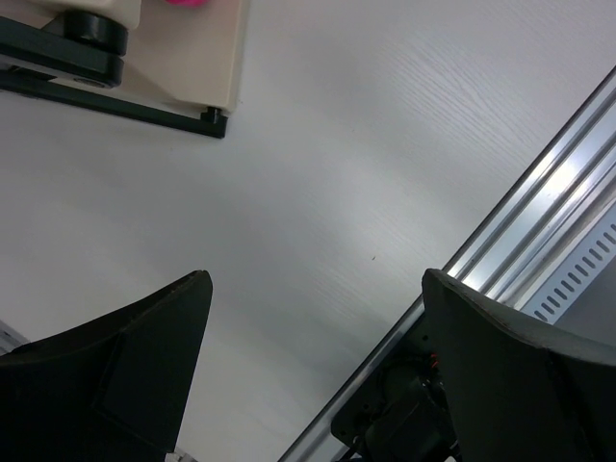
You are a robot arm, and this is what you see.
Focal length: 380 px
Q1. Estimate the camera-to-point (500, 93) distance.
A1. About 37.8 centimeters.

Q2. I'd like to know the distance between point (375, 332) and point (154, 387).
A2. I'd say 33.6 centimeters.

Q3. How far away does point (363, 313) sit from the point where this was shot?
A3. The camera is 40.7 centimeters from point (363, 313).

